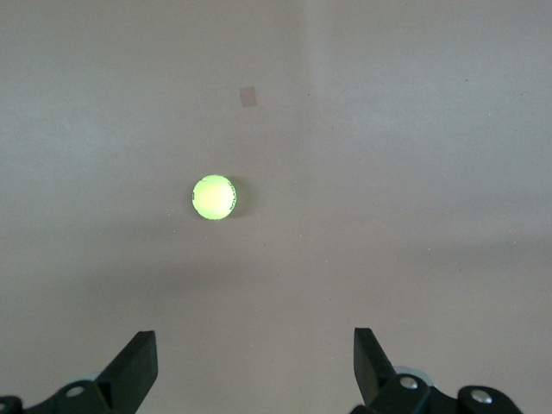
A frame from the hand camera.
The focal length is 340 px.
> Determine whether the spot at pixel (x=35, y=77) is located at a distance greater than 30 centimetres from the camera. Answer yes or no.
Yes.
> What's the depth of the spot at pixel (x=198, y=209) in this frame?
Roughly 51.8 centimetres.
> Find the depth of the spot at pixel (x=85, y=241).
Roughly 56.6 centimetres.
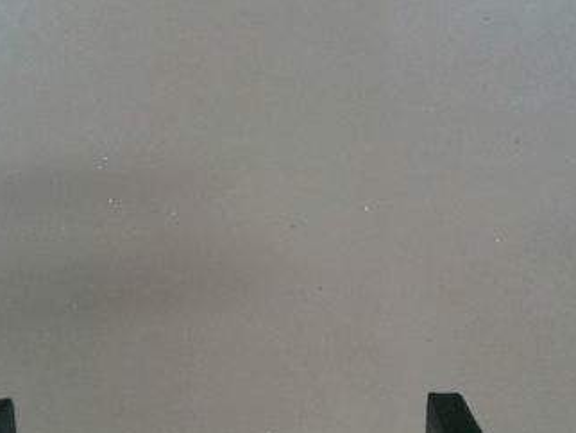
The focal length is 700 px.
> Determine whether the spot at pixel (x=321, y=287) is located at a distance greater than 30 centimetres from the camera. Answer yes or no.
Yes.
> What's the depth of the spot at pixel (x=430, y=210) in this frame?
Roughly 57.1 centimetres.
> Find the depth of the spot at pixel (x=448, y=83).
Roughly 54.7 centimetres.
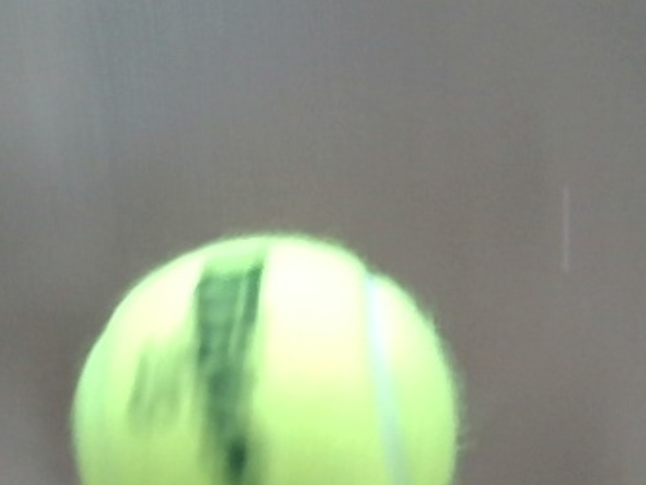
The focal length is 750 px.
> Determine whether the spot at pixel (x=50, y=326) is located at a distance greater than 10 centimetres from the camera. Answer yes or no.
Yes.
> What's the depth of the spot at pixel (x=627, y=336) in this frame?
Roughly 17.7 centimetres.
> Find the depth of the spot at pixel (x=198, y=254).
Roughly 16.7 centimetres.
